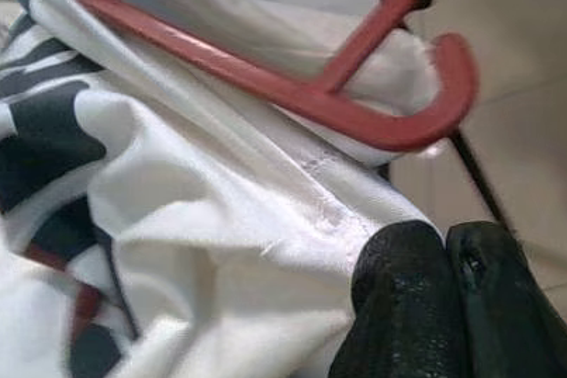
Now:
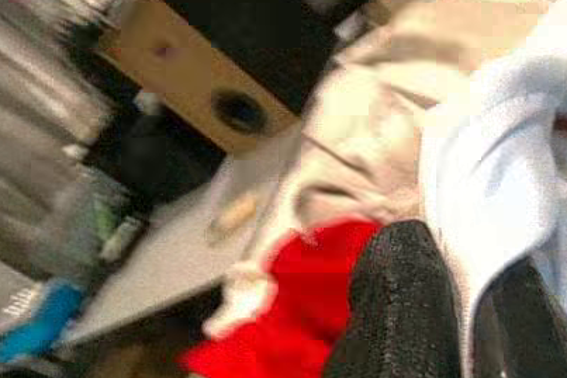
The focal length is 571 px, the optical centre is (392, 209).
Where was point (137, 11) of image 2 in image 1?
out of view
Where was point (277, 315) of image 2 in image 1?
out of view
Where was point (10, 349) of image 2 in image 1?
out of view
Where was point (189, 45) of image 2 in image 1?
out of view
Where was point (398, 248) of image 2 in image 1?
on the gripper
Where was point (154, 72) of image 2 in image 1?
out of view
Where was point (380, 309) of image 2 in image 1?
on the gripper
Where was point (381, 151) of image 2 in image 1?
out of view
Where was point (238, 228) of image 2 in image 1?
out of view
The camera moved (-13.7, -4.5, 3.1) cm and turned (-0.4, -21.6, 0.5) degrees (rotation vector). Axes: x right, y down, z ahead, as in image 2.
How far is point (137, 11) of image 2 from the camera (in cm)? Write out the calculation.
Same point in image 1: out of view, so can't triangulate
Estimated depth ≈ 91.4 cm
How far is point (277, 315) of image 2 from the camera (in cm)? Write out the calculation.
Same point in image 1: out of view, so can't triangulate
Estimated depth ≈ 56.3 cm
